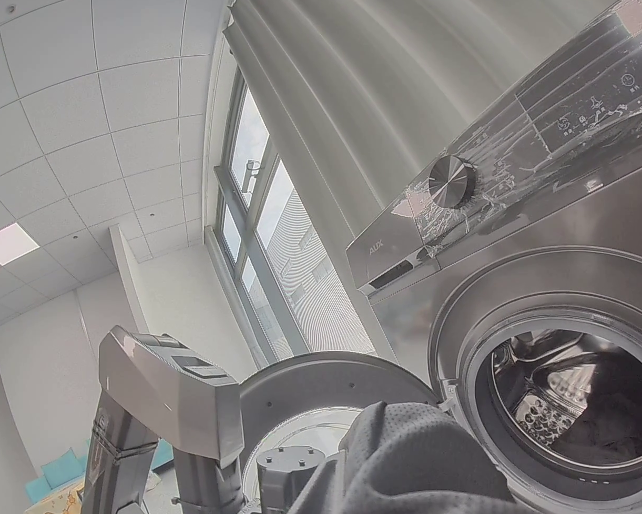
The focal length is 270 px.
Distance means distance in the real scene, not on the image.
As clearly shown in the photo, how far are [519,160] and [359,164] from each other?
81.1cm

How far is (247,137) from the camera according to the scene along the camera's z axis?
243.8 cm

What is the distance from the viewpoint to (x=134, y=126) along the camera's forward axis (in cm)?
208.7

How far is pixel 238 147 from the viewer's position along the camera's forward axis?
2.66 meters

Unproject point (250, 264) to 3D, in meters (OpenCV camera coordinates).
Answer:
(-0.848, 0.080, 3.294)

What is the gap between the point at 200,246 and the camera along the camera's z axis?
404.8 centimetres

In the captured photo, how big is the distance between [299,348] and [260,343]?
1.12 metres

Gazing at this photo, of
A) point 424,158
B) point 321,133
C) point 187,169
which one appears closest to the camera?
point 424,158

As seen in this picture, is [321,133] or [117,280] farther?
[117,280]

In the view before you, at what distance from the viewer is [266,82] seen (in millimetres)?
1395

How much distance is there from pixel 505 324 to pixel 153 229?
4.01 metres

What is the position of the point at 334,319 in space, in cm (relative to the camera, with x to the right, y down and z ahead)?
(10.4, 50.1, 216.4)

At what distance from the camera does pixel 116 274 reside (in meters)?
3.54

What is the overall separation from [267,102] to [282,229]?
119.2cm

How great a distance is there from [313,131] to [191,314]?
324.7 centimetres

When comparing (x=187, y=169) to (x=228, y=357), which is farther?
(x=228, y=357)

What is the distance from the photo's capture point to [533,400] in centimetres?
47.4

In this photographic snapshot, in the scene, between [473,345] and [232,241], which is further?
[232,241]

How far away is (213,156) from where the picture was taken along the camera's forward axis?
2.95 meters

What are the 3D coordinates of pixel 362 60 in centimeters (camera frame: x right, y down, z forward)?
(12.6, -69.8, 87.2)

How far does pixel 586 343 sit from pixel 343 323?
1.76m

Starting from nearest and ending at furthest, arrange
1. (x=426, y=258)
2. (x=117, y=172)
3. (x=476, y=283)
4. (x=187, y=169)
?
(x=476, y=283), (x=426, y=258), (x=117, y=172), (x=187, y=169)

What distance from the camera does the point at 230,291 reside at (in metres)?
3.76
